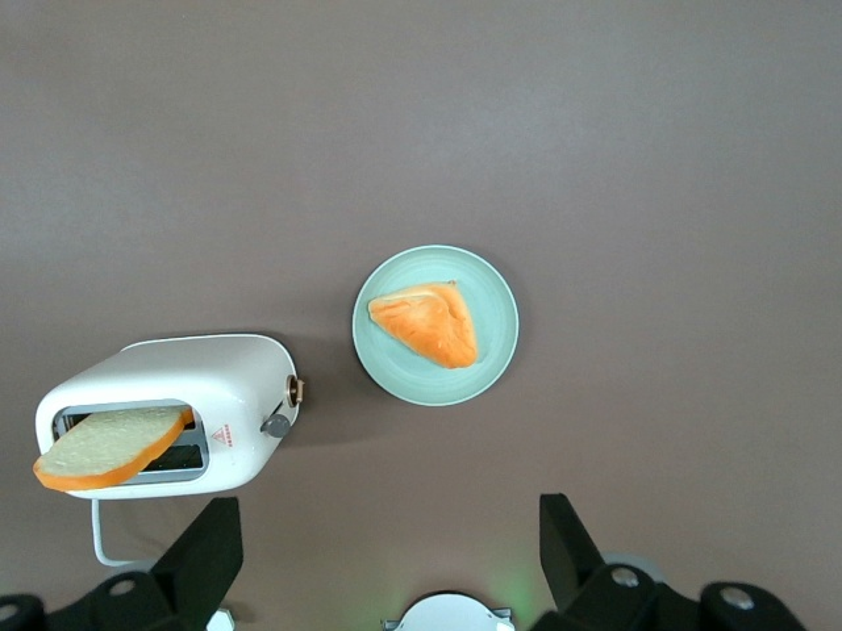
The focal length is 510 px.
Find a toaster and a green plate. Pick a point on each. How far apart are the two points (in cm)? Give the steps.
Toaster: at (238, 381), depth ≈ 50.3 cm
Green plate: at (408, 375), depth ≈ 63.3 cm
Gap across the image ≈ 16.4 cm
Depth gap = 63.3 - 50.3 = 13.0 cm
Distance = √(gap across the image² + depth gap²) = √(16.4² + 13.0²) = 20.9 cm
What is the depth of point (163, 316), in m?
0.633
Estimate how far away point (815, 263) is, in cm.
61.3
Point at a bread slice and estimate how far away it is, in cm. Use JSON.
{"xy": [112, 446], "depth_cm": 45.4}
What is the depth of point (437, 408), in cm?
65.7
